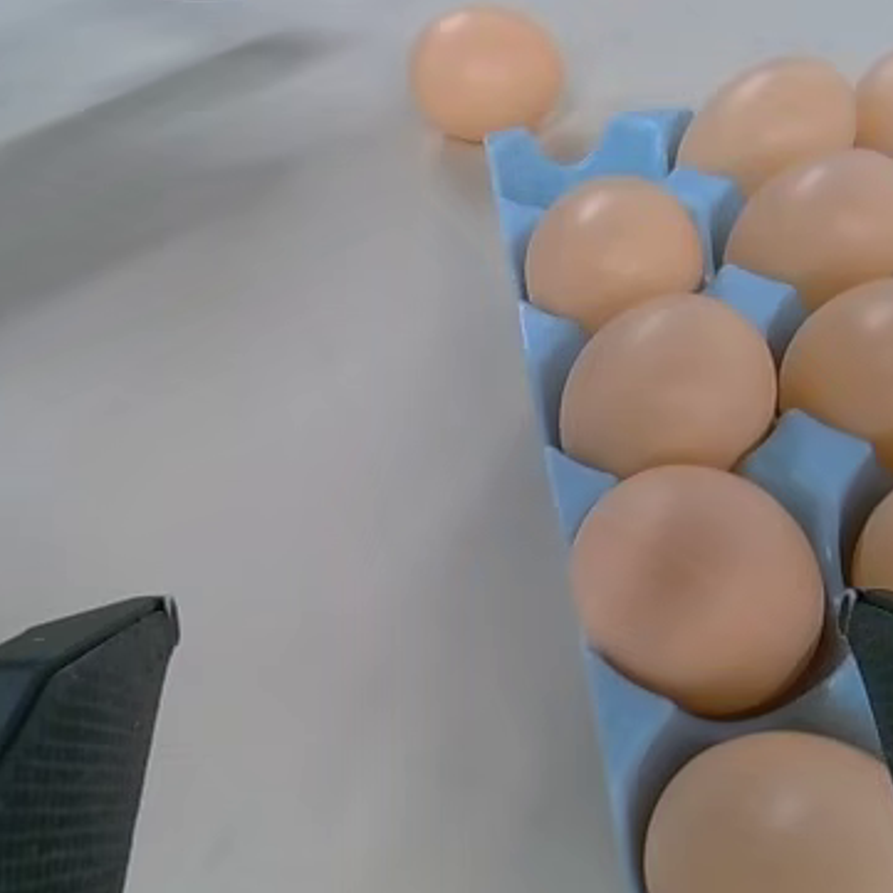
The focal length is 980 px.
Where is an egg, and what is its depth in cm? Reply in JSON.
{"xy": [691, 572], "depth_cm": 14.9}
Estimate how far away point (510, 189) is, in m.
0.257
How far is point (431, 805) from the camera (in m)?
0.178
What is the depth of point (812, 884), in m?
0.123
